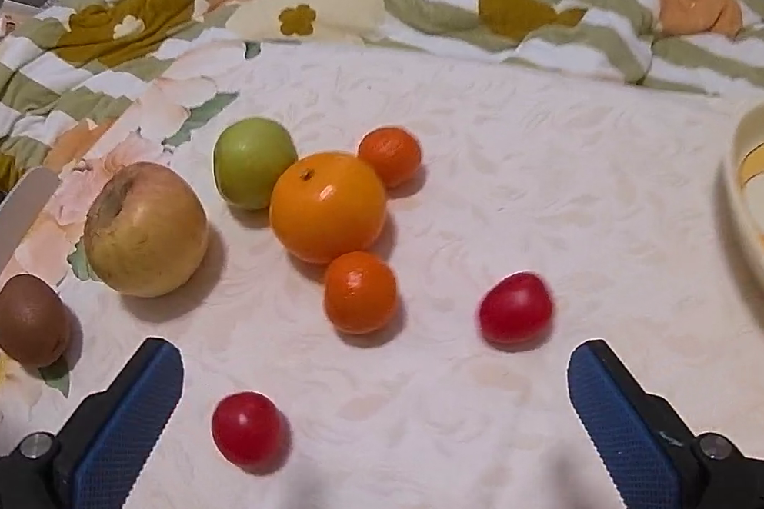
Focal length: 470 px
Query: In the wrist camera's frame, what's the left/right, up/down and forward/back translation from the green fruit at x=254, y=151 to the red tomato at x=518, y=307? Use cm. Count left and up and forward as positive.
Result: -12.5, -7.3, -5.6
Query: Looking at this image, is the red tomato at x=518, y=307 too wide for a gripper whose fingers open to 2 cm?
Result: Yep.
